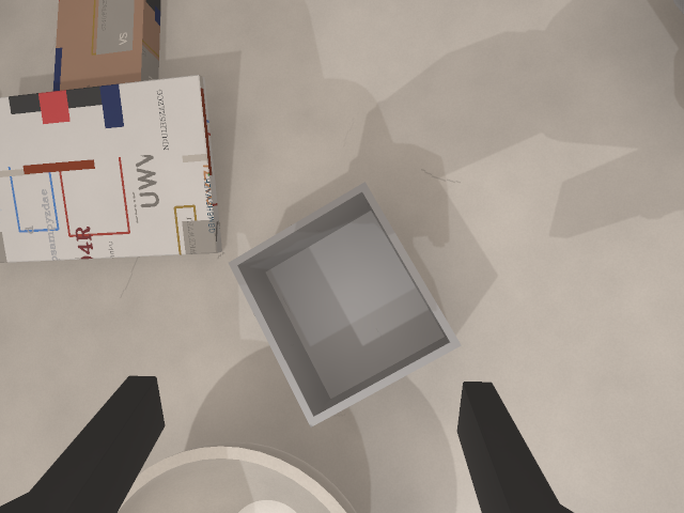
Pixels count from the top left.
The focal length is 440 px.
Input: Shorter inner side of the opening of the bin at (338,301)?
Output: 5.8 centimetres
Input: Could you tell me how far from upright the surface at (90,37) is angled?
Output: 90°
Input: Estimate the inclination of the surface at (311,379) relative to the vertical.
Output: 0°
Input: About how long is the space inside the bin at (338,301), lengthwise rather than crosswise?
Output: 6.6 centimetres
